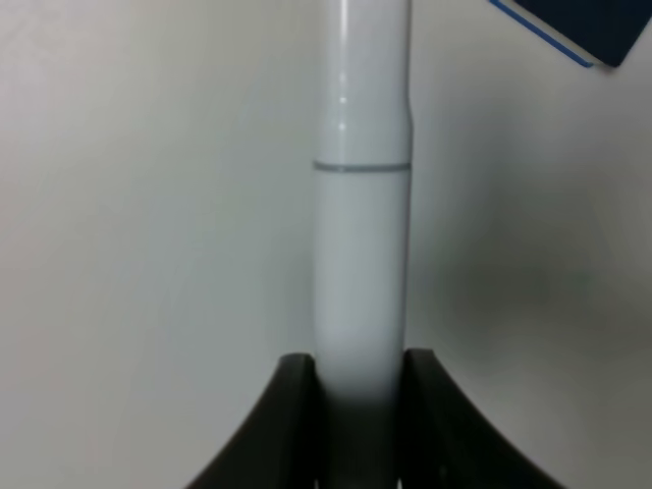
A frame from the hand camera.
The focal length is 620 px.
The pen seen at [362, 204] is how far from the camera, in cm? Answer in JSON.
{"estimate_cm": 10.4}

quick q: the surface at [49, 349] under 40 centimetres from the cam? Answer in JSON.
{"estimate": true}

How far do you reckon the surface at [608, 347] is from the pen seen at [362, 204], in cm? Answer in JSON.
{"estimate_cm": 24.7}

